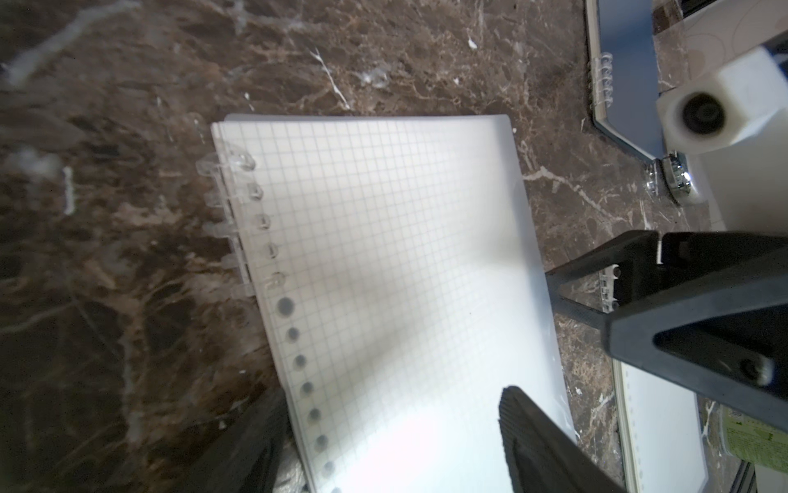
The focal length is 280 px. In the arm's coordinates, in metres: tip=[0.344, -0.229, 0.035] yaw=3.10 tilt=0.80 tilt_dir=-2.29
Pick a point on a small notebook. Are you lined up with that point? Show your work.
Small notebook: pixel (379, 224)
Where the gripper would land, going straight down: (362, 382)
Gap right in the picture ≈ 0.007 m
Gap up in the picture ≈ 0.061 m
Picture right, in the arm's axes = (cos(yaw), sin(yaw)) = (cos(3.10), sin(3.10)) = (-0.999, 0.042)
Picture up, in the arm's axes = (-sin(yaw), cos(yaw)) = (-0.042, -0.999)
Move = gap right × picture right + gap up × picture up = 0.007 × (-0.999, 0.042) + 0.061 × (-0.042, -0.999) = (-0.010, -0.061) m
Target = tip + move = (0.344, -0.229) + (-0.010, -0.061) = (0.334, -0.290) m
Length of the move = √((-0.010)² + (-0.061)²) = 0.062 m
Lined up (within 0.02 m)? 0.062 ≥ 0.02, so no
